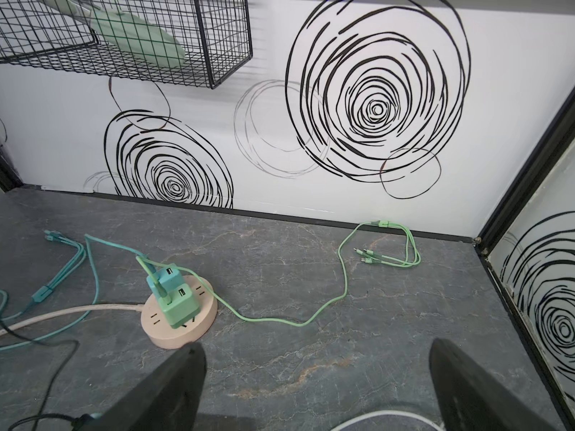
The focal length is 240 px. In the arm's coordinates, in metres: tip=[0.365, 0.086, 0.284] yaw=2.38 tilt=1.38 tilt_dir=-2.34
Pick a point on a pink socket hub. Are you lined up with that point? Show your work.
Pink socket hub: pixel (199, 320)
Spot straight below the gripper: below the picture
Gap right in the picture ≈ -0.158 m
Gap up in the picture ≈ 0.147 m
Picture right, in the arm's axes = (cos(yaw), sin(yaw)) = (cos(2.38), sin(2.38)) = (-0.724, 0.690)
Picture up, in the arm's axes = (-sin(yaw), cos(yaw)) = (-0.690, -0.724)
Move = gap right × picture right + gap up × picture up = -0.158 × (-0.724, 0.690) + 0.147 × (-0.690, -0.724) = (0.013, -0.215) m
New position = tip + move = (0.365, 0.086) + (0.013, -0.215) = (0.378, -0.129) m
Distance to move = √(0.013² + (-0.215)²) = 0.215 m
Lined up (within 0.02 m)? 0.215 ≥ 0.02, so no
